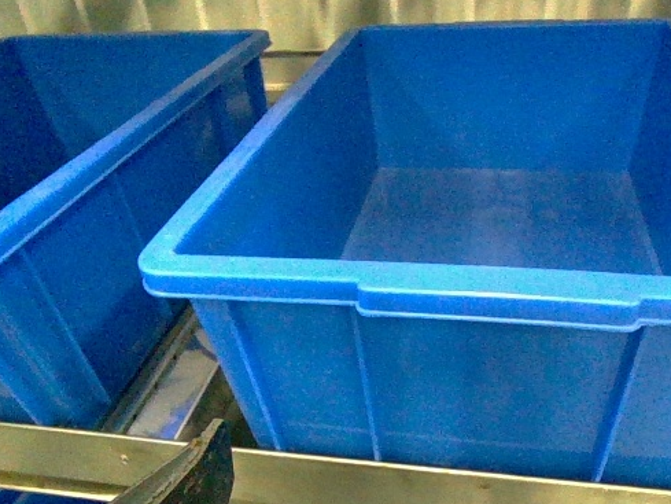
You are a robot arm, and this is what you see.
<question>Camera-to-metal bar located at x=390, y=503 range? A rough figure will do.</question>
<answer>About 35cm</answer>
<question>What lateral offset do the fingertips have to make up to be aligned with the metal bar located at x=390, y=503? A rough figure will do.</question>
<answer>2cm to the left</answer>
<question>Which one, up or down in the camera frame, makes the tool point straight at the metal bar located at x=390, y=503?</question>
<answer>Down</answer>
